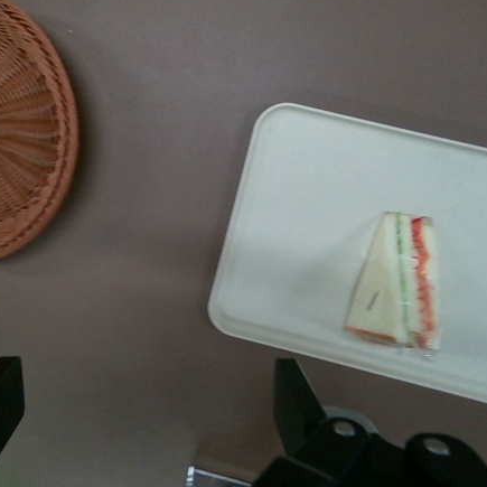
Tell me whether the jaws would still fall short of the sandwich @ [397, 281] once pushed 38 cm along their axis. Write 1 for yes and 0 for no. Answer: 0
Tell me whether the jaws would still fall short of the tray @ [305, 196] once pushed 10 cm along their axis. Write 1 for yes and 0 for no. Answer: 1
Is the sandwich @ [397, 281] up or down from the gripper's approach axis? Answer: down
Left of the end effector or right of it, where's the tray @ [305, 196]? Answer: right
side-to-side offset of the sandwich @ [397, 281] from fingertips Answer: right by 21.9 cm
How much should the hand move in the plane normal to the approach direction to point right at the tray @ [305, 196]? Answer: right by 14.5 cm / up by 3.0 cm
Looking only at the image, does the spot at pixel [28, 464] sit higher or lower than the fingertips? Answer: lower
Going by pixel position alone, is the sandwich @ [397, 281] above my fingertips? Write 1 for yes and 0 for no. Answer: 1
